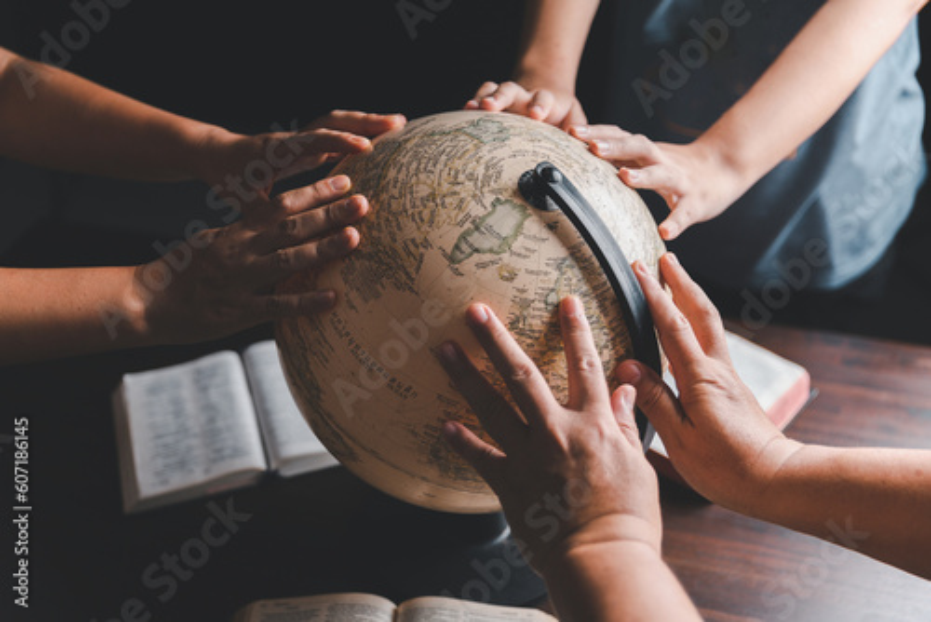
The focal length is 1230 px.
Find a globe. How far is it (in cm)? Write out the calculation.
Pixel: (432, 283)
Edges: (339, 459), (559, 131)
Size in pixels = sqrt((559 - 339)^2 + (459 - 131)^2) = 395 px
Real size ≈ 29.5 cm
Distance = focal length * real size / size in pixels = 1230 * 29.5 / 395 = 91.9 cm
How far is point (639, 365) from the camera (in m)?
0.93
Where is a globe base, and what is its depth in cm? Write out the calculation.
Pixel: (447, 555)
Edges: (352, 529), (544, 583)
Size in pixels = sqrt((544 - 352)^2 + (583 - 529)^2) = 199 px
Real size ≈ 17.9 cm
Distance = focal length * real size / size in pixels = 1230 * 17.9 / 199 = 110.6 cm
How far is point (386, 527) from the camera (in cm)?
111.8
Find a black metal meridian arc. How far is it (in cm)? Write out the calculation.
Pixel: (607, 256)
Edges: (548, 162), (652, 438)
Size in pixels = sqrt((652 - 548)^2 + (438 - 162)^2) = 295 px
Real size ≈ 21.6 cm
Distance = focal length * real size / size in pixels = 1230 * 21.6 / 295 = 90.1 cm
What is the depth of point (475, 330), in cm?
88.7
